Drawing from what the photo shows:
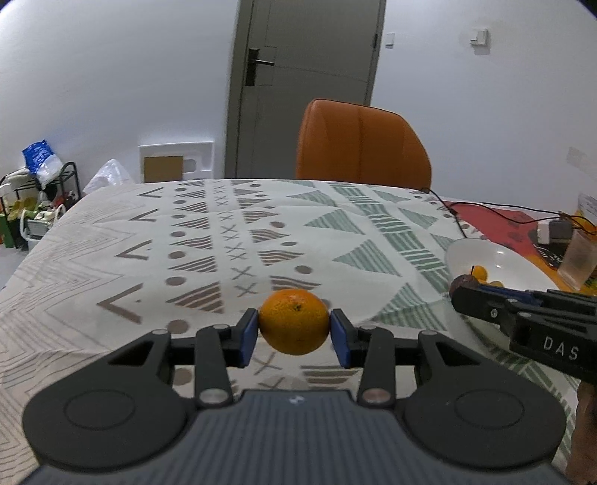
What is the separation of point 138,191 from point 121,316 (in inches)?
11.12

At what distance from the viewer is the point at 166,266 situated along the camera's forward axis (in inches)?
9.97

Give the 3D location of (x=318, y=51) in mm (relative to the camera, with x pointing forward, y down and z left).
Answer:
(1336, -1168, -131)

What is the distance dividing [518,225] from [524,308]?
0.632 meters

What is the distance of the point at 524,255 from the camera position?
413 millimetres

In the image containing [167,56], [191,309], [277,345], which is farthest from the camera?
[167,56]

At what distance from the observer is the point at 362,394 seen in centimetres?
6.1

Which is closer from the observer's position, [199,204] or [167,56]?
[199,204]

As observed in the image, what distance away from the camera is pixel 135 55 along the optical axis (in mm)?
1072

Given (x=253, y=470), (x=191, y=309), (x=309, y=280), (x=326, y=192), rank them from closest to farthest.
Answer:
(x=253, y=470)
(x=191, y=309)
(x=309, y=280)
(x=326, y=192)

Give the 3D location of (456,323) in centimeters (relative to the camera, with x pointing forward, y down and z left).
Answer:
(24.0, 7.5, -16.2)

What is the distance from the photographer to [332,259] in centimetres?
30.2

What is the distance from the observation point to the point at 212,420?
50mm

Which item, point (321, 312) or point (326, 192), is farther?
point (326, 192)

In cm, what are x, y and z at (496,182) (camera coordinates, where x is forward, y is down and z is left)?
(81.7, -24.6, -74.8)

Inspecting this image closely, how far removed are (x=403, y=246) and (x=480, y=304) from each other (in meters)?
0.210

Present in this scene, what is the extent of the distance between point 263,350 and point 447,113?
127.1 cm

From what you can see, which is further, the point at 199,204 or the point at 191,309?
the point at 199,204

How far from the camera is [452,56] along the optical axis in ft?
2.870

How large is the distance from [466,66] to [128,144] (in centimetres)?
180.2

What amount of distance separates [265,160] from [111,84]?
3.566 feet

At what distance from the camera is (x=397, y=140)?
0.797m

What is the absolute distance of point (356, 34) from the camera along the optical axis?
1.307 metres
